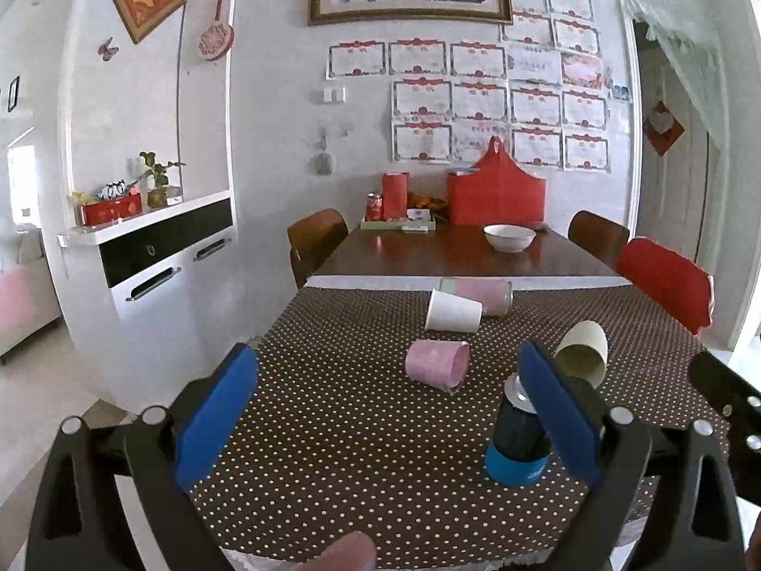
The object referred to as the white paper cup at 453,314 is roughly 9.0 centimetres long.
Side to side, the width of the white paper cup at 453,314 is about 5.8 centimetres.
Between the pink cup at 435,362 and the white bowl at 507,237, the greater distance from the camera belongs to the white bowl.
